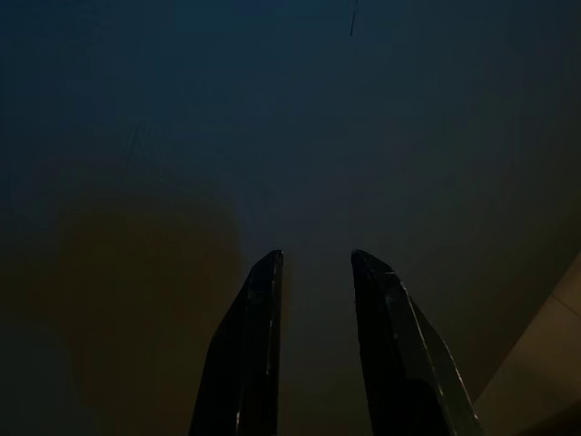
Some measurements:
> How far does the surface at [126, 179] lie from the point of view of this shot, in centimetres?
12.8 centimetres
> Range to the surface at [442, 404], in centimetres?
6.2 centimetres
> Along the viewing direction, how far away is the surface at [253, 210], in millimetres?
159 millimetres
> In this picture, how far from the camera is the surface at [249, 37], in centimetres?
12.5 centimetres
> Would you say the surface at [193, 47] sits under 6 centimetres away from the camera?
No
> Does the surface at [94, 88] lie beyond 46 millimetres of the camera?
Yes
